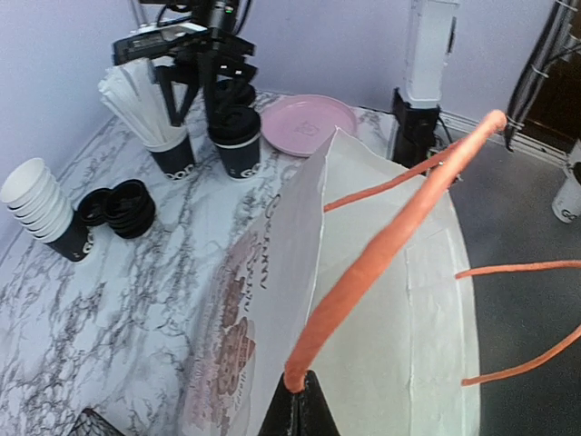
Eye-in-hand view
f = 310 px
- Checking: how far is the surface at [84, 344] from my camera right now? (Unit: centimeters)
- 37.6 cm
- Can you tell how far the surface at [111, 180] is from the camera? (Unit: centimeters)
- 56.6 cm
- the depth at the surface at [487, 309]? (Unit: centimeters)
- 39.5 cm
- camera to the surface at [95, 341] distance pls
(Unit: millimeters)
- 379 mm
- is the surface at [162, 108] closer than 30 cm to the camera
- no
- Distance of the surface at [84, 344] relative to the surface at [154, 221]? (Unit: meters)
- 0.245 m
